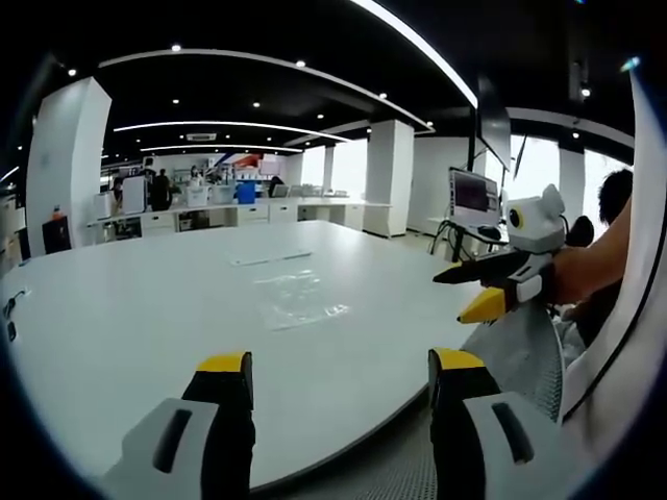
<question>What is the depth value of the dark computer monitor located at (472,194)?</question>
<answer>Approximately 86.4 centimeters</answer>
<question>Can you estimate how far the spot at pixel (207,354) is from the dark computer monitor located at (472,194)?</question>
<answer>Approximately 109.7 centimeters</answer>
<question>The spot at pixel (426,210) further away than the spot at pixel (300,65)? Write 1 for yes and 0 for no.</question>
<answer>1</answer>
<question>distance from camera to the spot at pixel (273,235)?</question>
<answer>Approximately 100.8 centimeters</answer>
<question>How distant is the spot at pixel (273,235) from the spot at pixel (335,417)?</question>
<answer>Approximately 89.8 centimeters</answer>
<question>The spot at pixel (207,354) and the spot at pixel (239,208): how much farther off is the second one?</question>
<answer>Approximately 209.3 centimeters</answer>
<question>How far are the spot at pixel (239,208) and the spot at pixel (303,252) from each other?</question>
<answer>Approximately 193.6 centimeters</answer>
